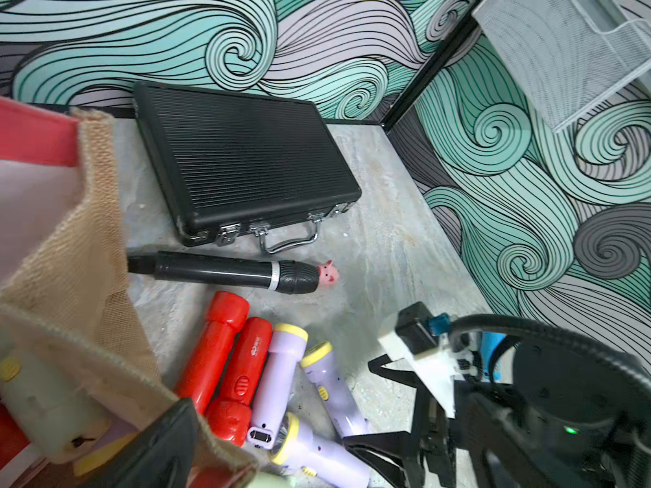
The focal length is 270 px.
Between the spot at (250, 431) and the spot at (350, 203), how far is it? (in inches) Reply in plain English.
The straight-line distance between the spot at (350, 203) and the spot at (250, 431) is 13.5 in.
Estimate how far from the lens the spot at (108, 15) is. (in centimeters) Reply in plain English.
In this image, the depth of the spot at (108, 15) is roughly 32.7 cm.
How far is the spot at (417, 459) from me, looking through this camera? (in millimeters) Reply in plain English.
Looking through the camera, the spot at (417, 459) is about 220 mm away.
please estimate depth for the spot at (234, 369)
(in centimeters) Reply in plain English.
In camera coordinates, the spot at (234, 369) has a depth of 29.6 cm.
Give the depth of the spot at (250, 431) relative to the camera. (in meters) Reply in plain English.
Along the camera's viewing axis, the spot at (250, 431) is 0.278 m out.
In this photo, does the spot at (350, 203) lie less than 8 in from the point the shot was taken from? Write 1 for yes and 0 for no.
0
